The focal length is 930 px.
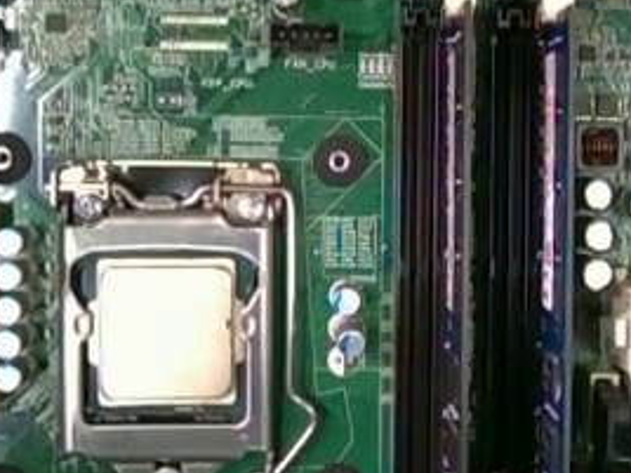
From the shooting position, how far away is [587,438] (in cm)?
21.4

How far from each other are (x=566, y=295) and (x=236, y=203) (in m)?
0.076

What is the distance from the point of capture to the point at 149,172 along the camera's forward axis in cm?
21.5

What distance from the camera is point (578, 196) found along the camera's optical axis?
8.02 inches

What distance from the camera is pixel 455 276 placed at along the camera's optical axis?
0.682 ft

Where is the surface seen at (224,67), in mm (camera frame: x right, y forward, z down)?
(-20, 213, -39)

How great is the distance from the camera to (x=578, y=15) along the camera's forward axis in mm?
209

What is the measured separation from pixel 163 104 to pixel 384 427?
3.53 inches

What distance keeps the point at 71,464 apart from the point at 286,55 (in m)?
0.105

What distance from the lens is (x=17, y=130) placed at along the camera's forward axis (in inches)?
8.51

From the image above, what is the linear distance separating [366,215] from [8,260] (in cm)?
8.0

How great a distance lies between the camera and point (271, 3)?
21.1cm

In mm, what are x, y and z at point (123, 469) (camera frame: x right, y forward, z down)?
(-42, 217, 52)

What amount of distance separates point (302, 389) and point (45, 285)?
6.2 centimetres

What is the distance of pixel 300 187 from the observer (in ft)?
0.705

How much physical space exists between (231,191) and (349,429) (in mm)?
61

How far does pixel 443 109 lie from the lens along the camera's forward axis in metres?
0.206

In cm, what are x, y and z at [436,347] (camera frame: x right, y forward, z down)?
(2.8, 21.1, 2.5)
